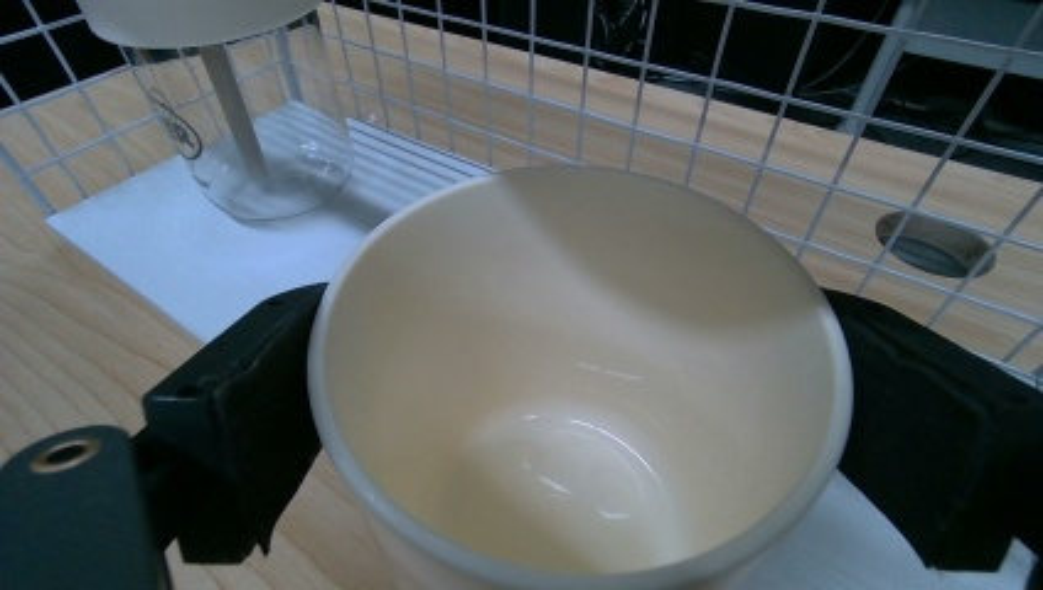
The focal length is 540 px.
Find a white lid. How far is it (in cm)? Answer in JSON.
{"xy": [146, 30], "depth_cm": 17.3}
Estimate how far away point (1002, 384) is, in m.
0.06
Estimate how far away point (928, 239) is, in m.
0.27
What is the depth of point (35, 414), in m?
0.20
